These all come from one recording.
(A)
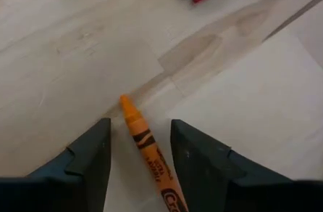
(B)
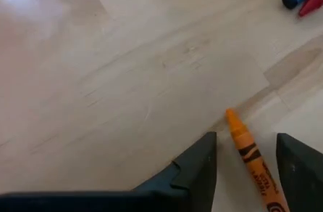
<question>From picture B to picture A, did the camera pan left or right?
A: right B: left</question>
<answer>A</answer>
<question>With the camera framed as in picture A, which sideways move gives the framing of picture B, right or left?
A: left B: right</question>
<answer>A</answer>
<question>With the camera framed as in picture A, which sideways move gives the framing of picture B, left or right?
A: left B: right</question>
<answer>A</answer>
